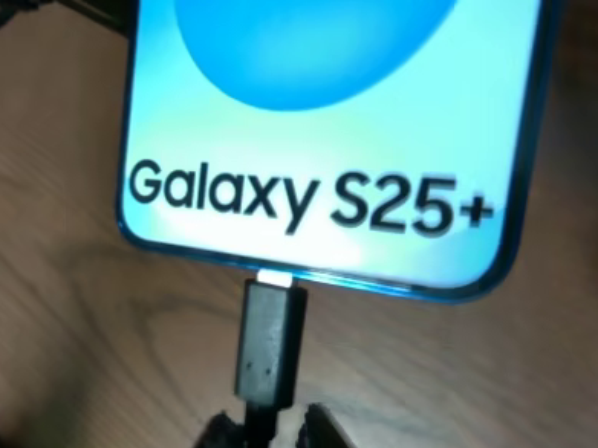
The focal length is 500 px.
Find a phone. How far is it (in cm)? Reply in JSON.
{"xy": [335, 115], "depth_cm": 7.6}
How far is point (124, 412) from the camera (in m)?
0.341
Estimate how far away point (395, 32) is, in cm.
7.2
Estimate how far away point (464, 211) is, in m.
0.069
